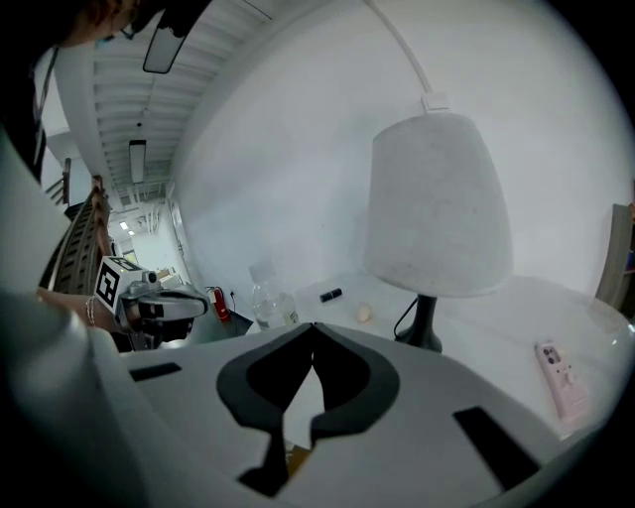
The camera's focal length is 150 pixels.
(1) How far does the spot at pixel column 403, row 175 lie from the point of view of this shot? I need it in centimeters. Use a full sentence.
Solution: Relative to the camera, the spot at pixel column 403, row 175 sits at a depth of 12.0 cm.
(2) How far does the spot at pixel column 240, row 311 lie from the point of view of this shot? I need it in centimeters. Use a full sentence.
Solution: Relative to the camera, the spot at pixel column 240, row 311 sits at a depth of 140.4 cm.
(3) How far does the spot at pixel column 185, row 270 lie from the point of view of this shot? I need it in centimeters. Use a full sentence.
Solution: Relative to the camera, the spot at pixel column 185, row 270 sits at a depth of 224.5 cm.
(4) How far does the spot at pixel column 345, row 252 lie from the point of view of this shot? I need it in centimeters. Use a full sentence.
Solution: Relative to the camera, the spot at pixel column 345, row 252 sits at a depth of 64.0 cm.
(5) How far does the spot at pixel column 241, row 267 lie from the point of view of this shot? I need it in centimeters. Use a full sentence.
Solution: Relative to the camera, the spot at pixel column 241, row 267 sits at a depth of 110.0 cm.
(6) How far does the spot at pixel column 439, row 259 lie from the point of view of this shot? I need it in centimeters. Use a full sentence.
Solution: Relative to the camera, the spot at pixel column 439, row 259 sits at a depth of 10.4 cm.
